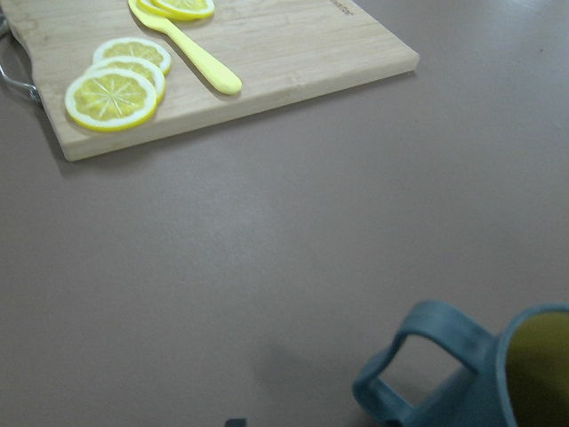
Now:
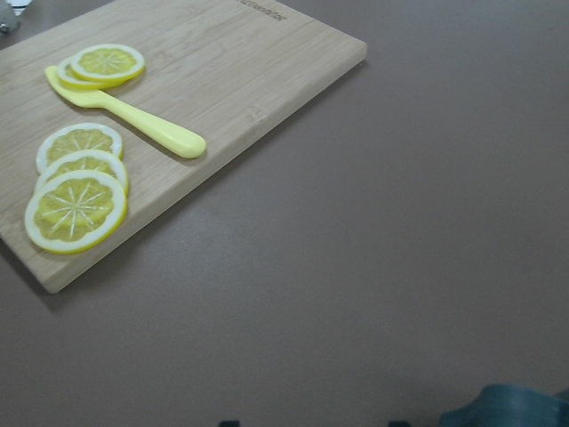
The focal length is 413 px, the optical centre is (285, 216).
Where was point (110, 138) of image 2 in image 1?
[162, 57]
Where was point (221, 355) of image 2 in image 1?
[190, 255]
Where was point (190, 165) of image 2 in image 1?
[222, 99]
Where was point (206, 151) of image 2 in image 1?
[240, 93]
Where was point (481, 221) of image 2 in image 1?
[468, 231]
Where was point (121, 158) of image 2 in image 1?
[165, 75]
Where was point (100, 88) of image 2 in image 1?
[169, 17]
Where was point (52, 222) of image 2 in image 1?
[88, 101]
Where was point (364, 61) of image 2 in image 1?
[413, 72]
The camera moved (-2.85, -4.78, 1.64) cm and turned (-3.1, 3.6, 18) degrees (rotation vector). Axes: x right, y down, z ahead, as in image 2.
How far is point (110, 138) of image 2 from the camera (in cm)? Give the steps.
Same point in image 1: (162, 57)
Lens distortion: small
Corrected for the turn = (162, 57) rotated by (3.1, -3.6, -18) degrees = (82, 79)
Parallax in y = 79 − 138 = -59 px
Pixels from centre = 79 − 216 = -137 px
Depth = (focal length × move down − pixels from centre × move ahead) ÷ parallax = (413 × (-4.78) − (-137) × 1.64) ÷ (-59) = (-1974.14 − (-224.68)) ÷ (-59) = -1749.46 ÷ (-59) = 29.7 cm
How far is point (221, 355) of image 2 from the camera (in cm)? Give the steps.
Same point in image 1: (190, 255)
Lens distortion: small
Corrected for the turn = (190, 255) rotated by (3.1, -3.6, -18) degrees = (177, 265)
Parallax in y = 265 − 355 = -90 px
Pixels from centre = 265 − 216 = 49 px
Depth = (focal length × move down − pixels from centre × move ahead) ÷ parallax = (413 × (-4.78) − 49 × 1.64) ÷ (-90) = (-1974.14 − 80.36) ÷ (-90) = -2054.5 ÷ (-90) = 22.8 cm
